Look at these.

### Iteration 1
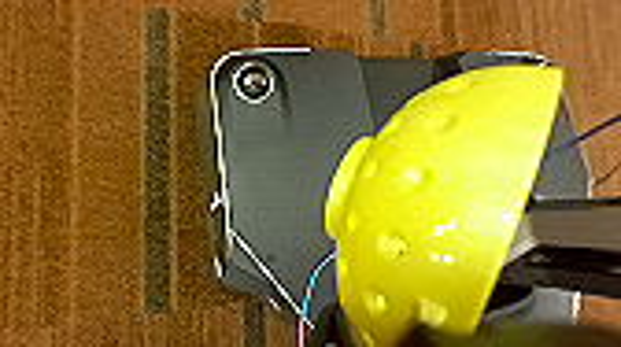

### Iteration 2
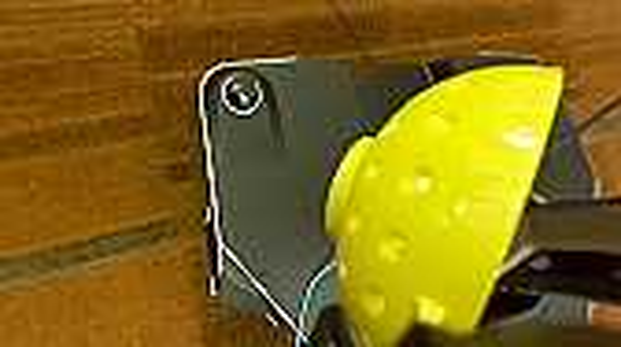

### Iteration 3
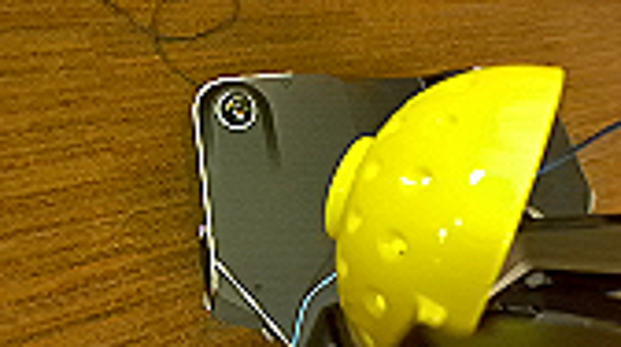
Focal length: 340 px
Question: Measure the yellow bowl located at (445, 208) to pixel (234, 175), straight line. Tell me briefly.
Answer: approx 40.3 cm

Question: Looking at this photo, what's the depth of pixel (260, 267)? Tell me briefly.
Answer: Maybe 42.4 cm.

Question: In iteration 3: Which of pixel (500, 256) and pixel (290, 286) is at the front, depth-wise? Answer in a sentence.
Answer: Pixel (500, 256) is closer to the camera.

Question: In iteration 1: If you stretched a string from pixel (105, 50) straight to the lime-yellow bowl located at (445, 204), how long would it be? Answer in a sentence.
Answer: It's about 77.3 cm.

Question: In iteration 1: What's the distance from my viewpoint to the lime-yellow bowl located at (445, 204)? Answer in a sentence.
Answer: I'd estimate 8.0 cm.

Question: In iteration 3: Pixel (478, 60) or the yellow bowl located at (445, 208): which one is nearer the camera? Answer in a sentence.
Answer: That would be the yellow bowl located at (445, 208).

